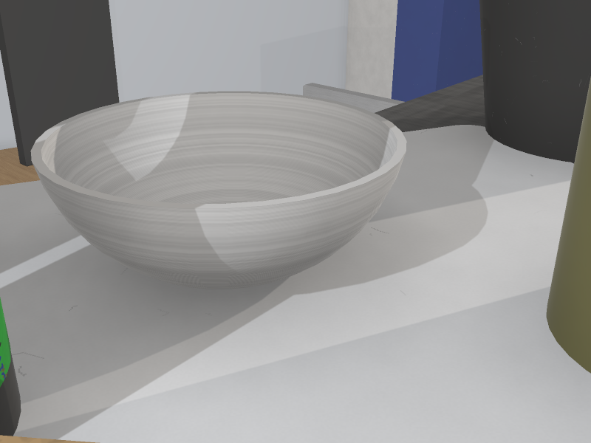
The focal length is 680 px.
What's the 3D distance the spot at (199, 113) to the bowl at (220, 169) (cm)? Format: JSON
=> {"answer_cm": 2.5}
I want to know how far the bowl at (220, 169) is from the camera. Measure in cm. Format: JSON
=> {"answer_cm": 27.4}
What is the distance between the camera and the spot at (199, 113) (cm)? Format: JSON
=> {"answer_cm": 27.5}
What's the depth to the spot at (151, 176) (cm)? Format: JSON
=> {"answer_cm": 26.3}
Find the distance between the spot at (357, 184) and the camera. Measure in cm. Format: JSON
=> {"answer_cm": 18.4}
Could you estimate how far the spot at (94, 101) is from the camera (cm)? Format: JSON
=> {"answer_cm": 302.3}
camera to the spot at (150, 45) distance pls
Measure in cm. Format: JSON
=> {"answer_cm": 328.2}
Estimate how far from the lens the spot at (10, 429) is. Measure in cm. Format: JSON
=> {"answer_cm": 15.5}
